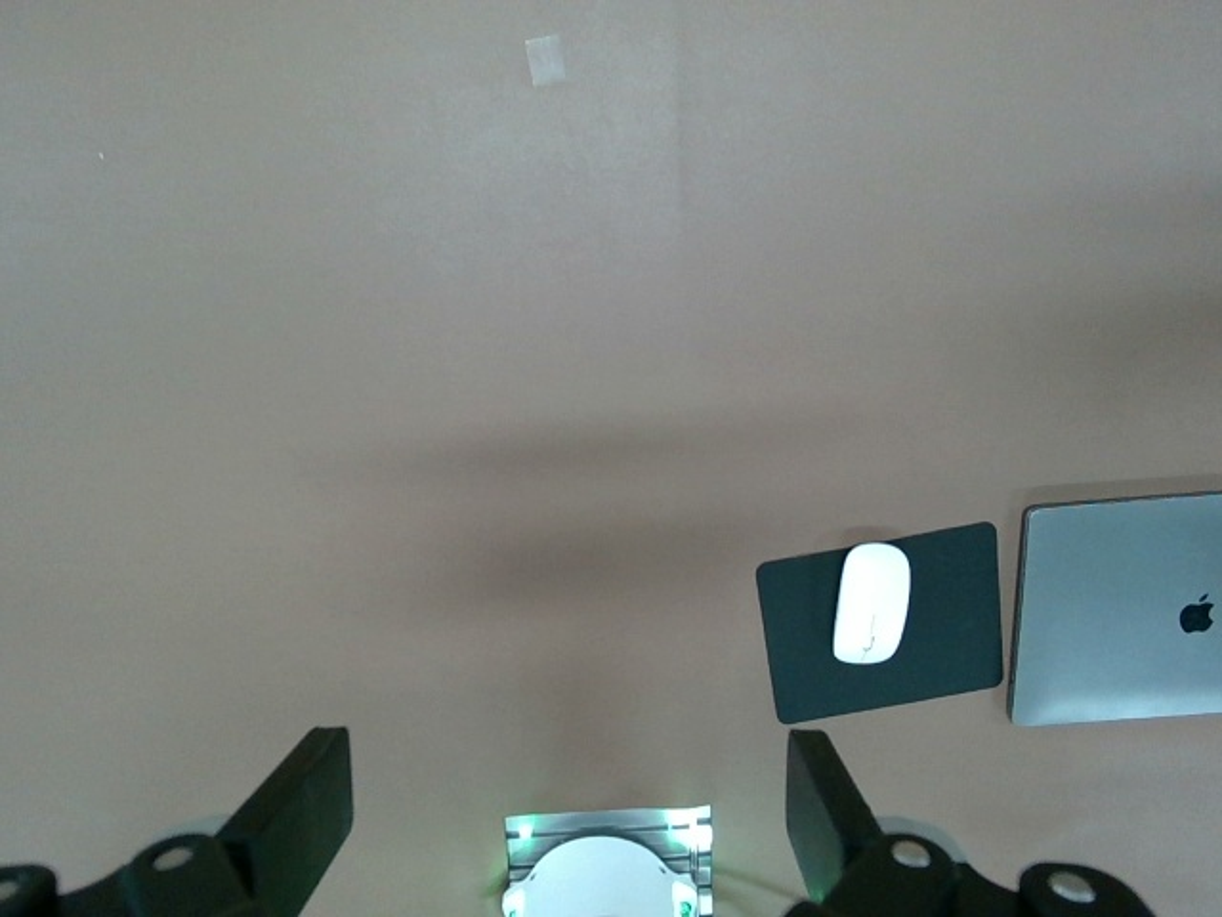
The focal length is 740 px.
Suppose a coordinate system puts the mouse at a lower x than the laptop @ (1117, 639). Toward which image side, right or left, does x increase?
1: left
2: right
2
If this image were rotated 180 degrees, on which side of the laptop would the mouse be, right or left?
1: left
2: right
2
